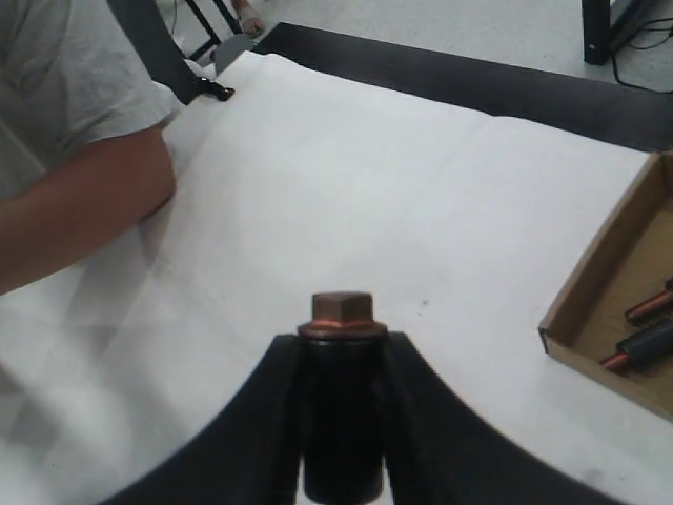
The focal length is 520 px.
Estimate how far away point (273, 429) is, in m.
0.08
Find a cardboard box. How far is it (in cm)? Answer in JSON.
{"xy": [625, 267], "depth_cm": 34.5}
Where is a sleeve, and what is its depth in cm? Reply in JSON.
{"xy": [70, 63], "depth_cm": 49.3}
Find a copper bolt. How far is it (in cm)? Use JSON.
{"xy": [342, 312], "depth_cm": 10.8}
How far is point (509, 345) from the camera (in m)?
0.35
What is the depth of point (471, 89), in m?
0.51
